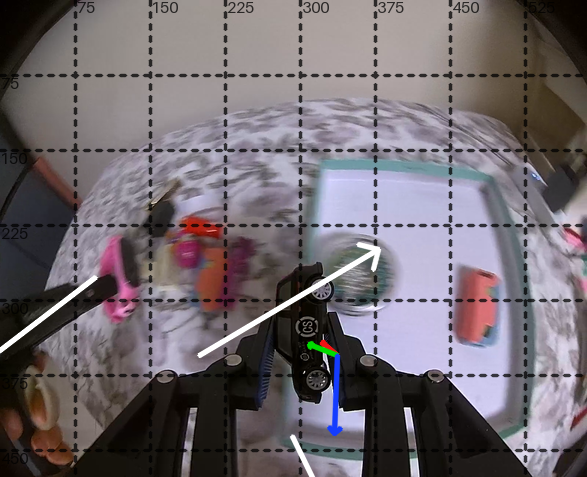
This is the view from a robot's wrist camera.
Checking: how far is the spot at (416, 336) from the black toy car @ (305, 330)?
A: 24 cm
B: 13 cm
B
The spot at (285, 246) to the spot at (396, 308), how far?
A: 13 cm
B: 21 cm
A
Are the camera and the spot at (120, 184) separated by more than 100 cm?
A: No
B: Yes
A
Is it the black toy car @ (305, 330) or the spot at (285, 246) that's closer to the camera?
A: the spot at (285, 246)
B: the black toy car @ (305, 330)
B
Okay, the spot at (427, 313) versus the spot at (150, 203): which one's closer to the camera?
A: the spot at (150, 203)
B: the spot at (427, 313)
B
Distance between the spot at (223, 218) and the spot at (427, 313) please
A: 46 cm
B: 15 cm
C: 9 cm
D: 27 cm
D
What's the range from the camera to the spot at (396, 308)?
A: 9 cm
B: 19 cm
B
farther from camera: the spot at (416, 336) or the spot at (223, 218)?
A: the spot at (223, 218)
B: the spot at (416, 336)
A
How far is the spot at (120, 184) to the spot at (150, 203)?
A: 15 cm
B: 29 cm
B
